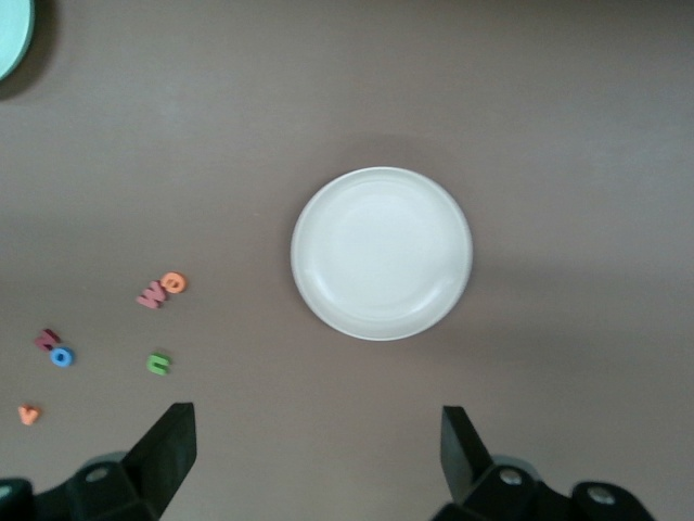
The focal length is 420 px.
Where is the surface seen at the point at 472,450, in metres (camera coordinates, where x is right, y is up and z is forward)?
(0.034, -0.053, 0.117)

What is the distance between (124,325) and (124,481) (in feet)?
1.568

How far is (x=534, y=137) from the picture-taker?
461 millimetres

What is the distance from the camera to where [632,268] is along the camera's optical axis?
48.5cm

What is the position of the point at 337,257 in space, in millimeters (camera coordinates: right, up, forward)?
(-14, 5, 492)

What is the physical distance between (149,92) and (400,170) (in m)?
0.296

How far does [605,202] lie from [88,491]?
0.527m

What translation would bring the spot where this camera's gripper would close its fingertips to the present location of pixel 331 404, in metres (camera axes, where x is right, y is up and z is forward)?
(-0.013, -0.122, 0.372)

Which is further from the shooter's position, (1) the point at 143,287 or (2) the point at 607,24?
(1) the point at 143,287

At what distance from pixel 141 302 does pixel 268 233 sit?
181mm

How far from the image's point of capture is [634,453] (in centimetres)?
53.0

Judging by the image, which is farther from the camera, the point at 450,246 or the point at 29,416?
the point at 29,416

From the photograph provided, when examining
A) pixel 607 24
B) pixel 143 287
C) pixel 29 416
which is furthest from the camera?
pixel 29 416

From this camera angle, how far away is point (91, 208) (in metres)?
0.498

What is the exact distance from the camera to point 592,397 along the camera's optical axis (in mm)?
518

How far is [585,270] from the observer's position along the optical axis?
0.487 meters

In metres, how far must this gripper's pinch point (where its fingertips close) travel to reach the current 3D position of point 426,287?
0.347

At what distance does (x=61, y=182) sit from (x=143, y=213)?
10.4 cm

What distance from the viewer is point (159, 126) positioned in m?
0.475

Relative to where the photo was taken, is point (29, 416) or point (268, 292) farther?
point (29, 416)

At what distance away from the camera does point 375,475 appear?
55.3 cm

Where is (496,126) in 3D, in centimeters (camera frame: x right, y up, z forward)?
(16.1, 14.9, 46.0)

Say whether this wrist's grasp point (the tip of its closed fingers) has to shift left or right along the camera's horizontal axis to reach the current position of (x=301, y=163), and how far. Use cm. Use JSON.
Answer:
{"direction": "left", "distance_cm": 4.3}

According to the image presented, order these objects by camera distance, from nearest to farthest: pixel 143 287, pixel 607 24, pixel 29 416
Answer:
pixel 607 24 → pixel 143 287 → pixel 29 416

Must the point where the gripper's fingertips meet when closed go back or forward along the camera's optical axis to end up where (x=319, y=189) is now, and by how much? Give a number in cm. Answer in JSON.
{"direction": "forward", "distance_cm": 31.8}

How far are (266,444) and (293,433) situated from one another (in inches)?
1.60

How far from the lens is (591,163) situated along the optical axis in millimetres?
463
